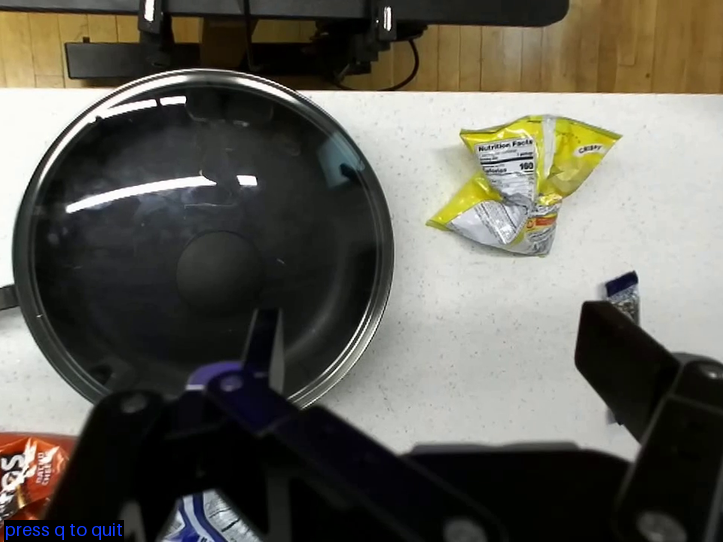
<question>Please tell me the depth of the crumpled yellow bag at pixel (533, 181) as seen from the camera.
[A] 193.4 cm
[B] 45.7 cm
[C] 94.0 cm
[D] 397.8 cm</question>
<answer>B</answer>
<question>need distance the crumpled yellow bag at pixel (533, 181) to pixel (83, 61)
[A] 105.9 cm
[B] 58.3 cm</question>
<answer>A</answer>
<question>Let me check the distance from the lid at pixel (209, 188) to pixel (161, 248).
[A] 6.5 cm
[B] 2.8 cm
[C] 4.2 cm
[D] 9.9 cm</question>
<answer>A</answer>
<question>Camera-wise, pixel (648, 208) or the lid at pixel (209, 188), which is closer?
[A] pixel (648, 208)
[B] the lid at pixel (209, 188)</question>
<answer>B</answer>
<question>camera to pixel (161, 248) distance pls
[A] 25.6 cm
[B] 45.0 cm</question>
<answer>B</answer>
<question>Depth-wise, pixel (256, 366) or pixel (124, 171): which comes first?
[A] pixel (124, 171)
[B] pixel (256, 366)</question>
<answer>B</answer>
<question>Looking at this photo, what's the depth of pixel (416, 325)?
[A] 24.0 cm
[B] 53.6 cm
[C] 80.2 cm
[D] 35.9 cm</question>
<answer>B</answer>
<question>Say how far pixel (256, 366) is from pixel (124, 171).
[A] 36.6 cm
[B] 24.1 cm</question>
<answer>A</answer>
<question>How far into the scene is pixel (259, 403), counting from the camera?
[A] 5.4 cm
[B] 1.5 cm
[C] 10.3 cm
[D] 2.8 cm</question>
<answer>C</answer>
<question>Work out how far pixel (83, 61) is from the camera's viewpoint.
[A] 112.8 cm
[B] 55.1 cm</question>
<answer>A</answer>
